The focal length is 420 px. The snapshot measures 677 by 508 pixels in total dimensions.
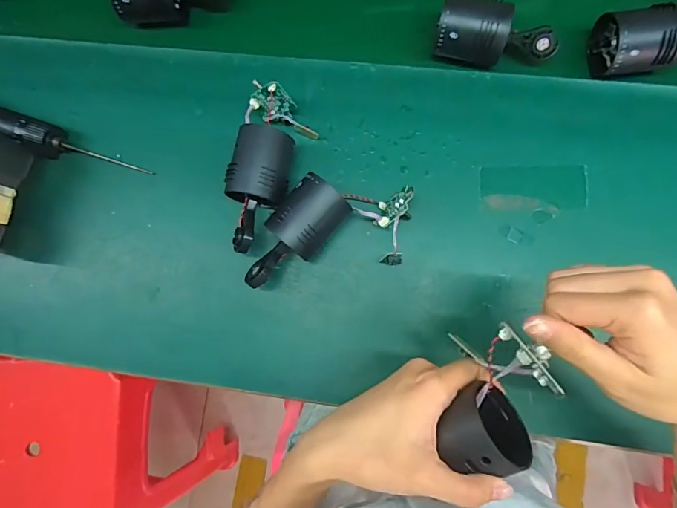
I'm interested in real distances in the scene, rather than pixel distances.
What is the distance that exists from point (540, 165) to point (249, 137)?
286 mm

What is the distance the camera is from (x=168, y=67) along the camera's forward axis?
1.507 ft

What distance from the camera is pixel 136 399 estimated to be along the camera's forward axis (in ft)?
2.37

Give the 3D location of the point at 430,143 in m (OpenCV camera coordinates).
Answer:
(0.093, -0.111, 0.421)

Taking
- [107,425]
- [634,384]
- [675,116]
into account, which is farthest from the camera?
[107,425]

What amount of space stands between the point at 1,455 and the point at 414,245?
793mm

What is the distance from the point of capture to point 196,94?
454 millimetres

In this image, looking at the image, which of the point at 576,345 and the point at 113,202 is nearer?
the point at 576,345

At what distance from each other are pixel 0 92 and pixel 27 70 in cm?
3.8

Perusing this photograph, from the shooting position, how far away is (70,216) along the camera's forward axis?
436 millimetres

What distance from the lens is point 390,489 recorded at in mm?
240

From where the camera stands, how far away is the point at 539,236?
0.40 meters

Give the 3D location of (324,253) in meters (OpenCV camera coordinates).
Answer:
(-0.014, 0.000, 0.415)

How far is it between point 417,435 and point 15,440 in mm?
772

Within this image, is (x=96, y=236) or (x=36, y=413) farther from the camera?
(x=36, y=413)

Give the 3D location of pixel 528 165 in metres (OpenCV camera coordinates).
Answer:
(0.189, -0.088, 0.415)

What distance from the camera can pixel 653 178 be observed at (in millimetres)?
402

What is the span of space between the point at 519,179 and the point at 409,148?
11.3cm

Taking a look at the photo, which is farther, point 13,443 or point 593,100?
point 13,443

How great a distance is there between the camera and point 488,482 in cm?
23.7

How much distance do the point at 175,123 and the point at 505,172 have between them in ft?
1.15

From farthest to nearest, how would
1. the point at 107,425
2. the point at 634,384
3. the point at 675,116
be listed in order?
1. the point at 107,425
2. the point at 675,116
3. the point at 634,384

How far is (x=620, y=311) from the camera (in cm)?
21.1
